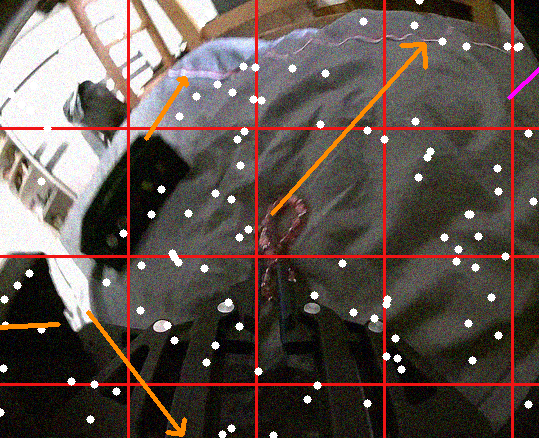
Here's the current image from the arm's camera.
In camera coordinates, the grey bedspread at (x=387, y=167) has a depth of 105 mm.
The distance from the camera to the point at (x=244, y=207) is 154 mm.
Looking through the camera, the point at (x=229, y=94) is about 292 mm away.
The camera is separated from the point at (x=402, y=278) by 84 mm.
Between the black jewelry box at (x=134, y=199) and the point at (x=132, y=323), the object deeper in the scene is the black jewelry box at (x=134, y=199).
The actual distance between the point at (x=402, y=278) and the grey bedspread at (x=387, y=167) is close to 62 mm.
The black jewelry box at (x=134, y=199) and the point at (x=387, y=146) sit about 252 mm from each other.
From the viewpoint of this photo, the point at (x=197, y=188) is 208 mm away.
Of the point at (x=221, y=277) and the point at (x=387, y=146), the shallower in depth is the point at (x=387, y=146).
